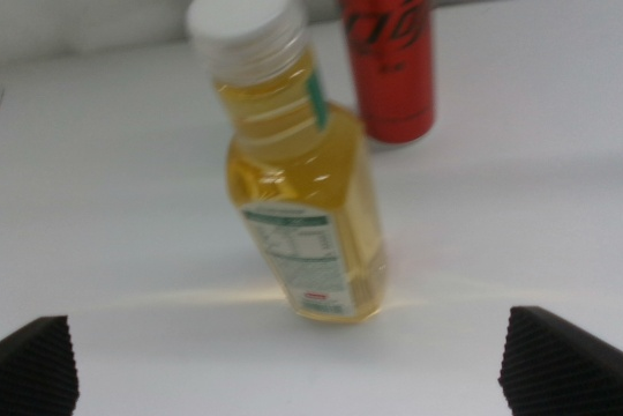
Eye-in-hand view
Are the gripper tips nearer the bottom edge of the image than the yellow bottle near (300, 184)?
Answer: Yep
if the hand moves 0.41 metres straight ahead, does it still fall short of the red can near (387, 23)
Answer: Nope
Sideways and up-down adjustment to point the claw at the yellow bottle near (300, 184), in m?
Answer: 0.004 metres to the right, 0.008 metres up
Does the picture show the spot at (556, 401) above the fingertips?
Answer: Nope
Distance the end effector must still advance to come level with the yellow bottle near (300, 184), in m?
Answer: Around 0.104 metres
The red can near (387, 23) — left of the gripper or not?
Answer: Nope
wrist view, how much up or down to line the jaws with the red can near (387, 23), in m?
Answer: 0.069 metres up
